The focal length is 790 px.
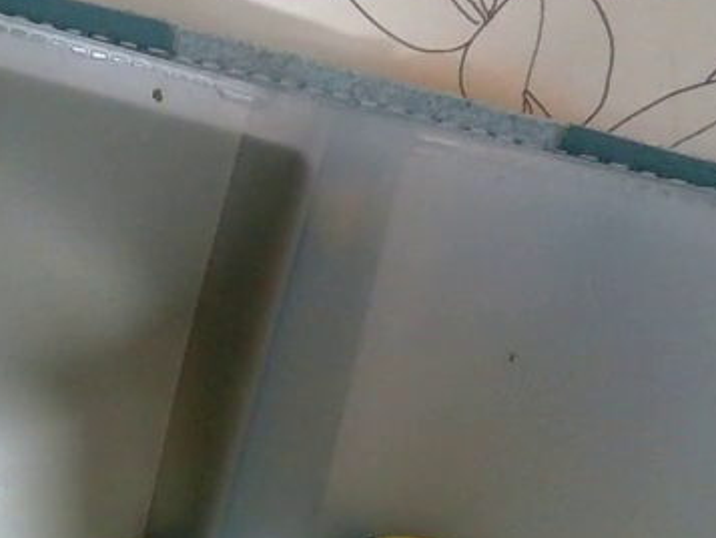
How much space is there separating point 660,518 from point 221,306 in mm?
52

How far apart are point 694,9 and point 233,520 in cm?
7.3

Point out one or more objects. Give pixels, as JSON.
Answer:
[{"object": "clear leaf", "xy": [269, 358]}]

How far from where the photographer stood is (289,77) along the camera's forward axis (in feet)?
0.274

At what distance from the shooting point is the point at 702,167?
0.282 feet

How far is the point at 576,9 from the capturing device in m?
0.085

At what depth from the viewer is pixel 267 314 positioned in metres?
0.083

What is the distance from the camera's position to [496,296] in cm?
8.2

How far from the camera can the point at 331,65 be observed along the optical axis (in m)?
0.086

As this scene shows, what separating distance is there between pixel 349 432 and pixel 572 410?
0.023 meters

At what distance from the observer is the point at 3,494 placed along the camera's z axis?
89mm

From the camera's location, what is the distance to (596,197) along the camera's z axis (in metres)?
0.081

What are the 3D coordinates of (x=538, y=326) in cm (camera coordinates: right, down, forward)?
(1.8, 0.6, 8.3)

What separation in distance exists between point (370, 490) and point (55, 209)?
0.152 feet

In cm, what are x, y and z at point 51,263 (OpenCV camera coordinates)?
(-3.4, -0.1, 8.4)
